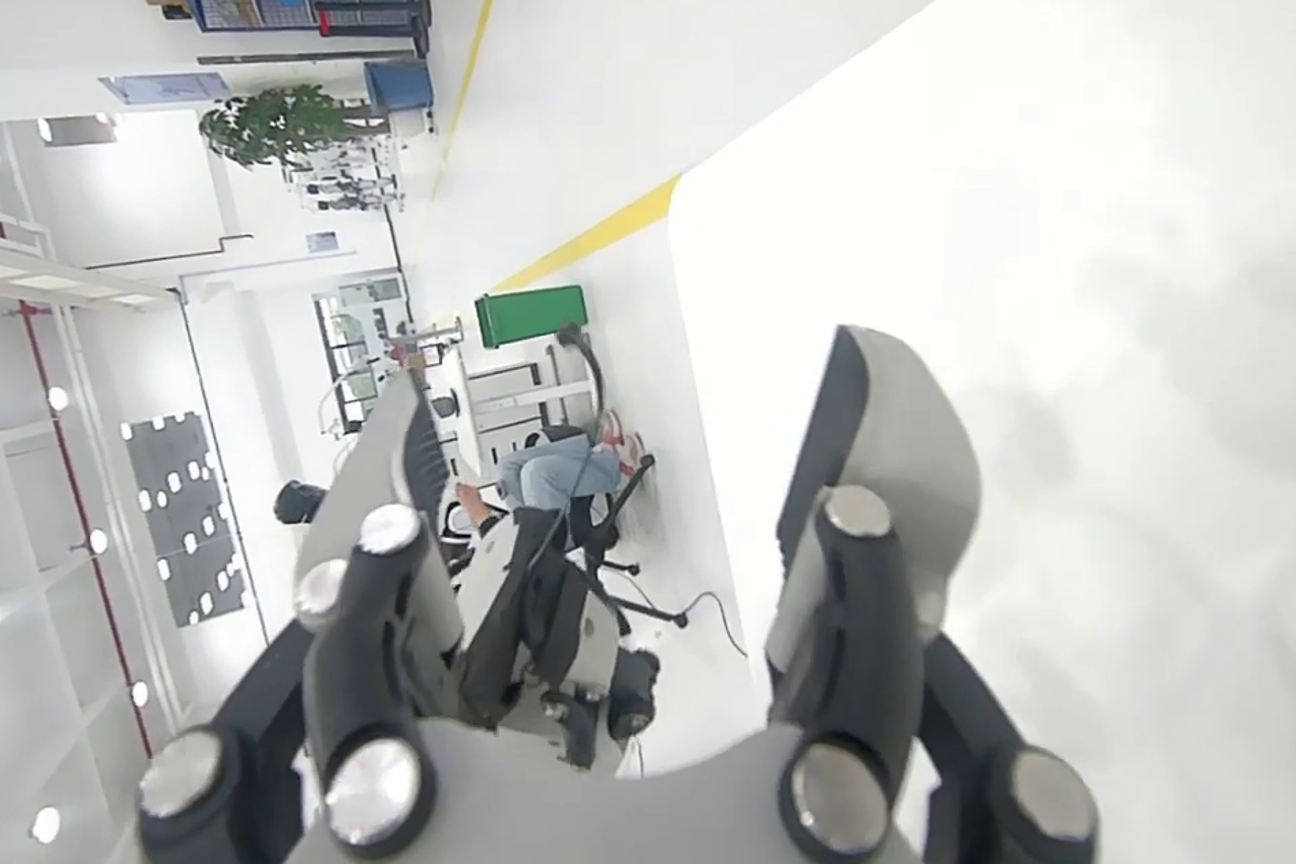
What's the potted plant's width? Roughly is fine. -> ~59 cm
